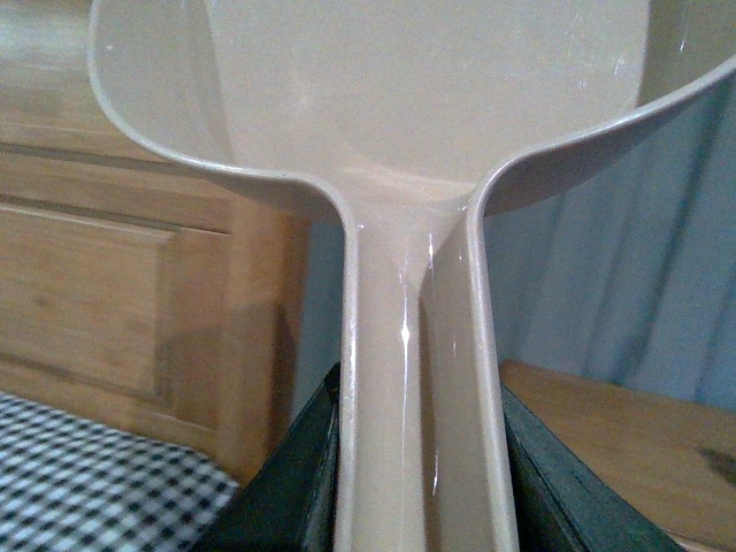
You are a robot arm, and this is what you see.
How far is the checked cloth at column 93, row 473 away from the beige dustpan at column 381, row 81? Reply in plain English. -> Around 45.2 cm.
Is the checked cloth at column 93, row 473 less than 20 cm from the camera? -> no
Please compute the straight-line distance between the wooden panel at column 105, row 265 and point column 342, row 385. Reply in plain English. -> Just about 53.2 cm.
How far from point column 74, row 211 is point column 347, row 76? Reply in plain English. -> It's about 46.7 cm.
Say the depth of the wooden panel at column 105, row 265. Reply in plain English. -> Close to 52.0 cm.
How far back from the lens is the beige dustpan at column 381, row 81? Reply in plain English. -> 19.2 cm.
